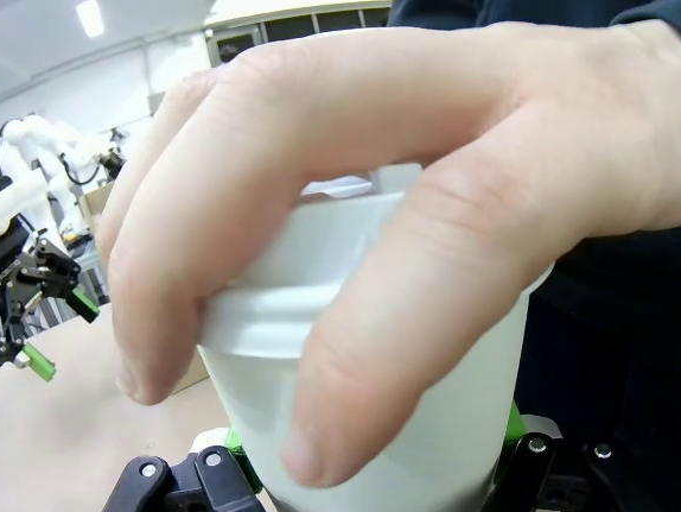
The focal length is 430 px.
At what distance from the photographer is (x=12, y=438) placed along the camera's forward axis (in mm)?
388

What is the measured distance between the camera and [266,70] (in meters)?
0.07

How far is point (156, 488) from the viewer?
8.7 centimetres

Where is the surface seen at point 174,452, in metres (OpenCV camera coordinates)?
(-0.149, 0.173, 0.340)

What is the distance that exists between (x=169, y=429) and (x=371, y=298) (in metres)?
0.39

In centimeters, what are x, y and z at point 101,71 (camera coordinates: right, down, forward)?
(-334.8, -260.7, 505.1)

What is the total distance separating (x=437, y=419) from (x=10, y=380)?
0.73 metres

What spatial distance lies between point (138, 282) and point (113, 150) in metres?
2.20

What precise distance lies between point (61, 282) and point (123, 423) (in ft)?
0.53

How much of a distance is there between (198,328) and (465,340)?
49 mm

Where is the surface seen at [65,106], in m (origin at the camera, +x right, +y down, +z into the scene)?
(-3.824, -2.121, 4.938)

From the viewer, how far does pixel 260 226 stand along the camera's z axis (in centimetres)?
7.3

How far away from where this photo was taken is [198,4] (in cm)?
440.1

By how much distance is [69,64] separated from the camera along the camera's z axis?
15.745ft

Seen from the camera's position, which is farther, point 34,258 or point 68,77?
point 68,77

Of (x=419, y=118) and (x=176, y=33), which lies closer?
(x=419, y=118)

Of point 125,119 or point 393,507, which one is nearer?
point 393,507

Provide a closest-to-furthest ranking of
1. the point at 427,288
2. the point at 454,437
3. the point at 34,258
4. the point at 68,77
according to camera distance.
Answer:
the point at 427,288, the point at 454,437, the point at 34,258, the point at 68,77

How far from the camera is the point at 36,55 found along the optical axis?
3735mm

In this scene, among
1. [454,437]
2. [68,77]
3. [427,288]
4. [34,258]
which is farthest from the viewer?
[68,77]

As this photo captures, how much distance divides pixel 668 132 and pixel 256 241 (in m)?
0.08

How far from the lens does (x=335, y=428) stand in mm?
62

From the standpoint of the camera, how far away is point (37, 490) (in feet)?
1.00
